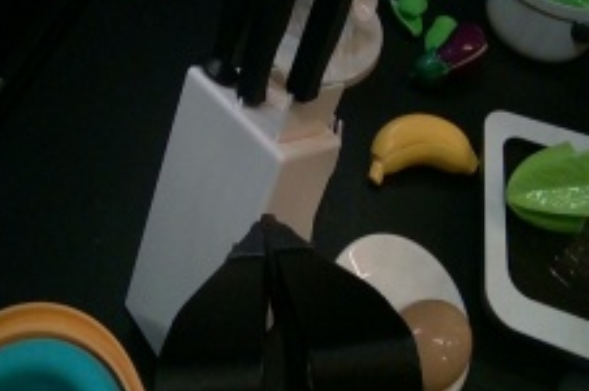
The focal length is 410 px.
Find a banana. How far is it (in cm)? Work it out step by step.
Location: (407, 142)
Edges: (370, 151), (466, 140)
Size in the image = sqrt((466 - 370)**2 + (151 - 140)**2) = 97 px
Physical size ~ 7.8 cm
Depth = focal length * physical size / size in the image = 410 * 7.8 / 97 = 33.0 cm
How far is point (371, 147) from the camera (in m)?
0.365
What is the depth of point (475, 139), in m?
0.371
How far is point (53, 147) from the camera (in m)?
0.357
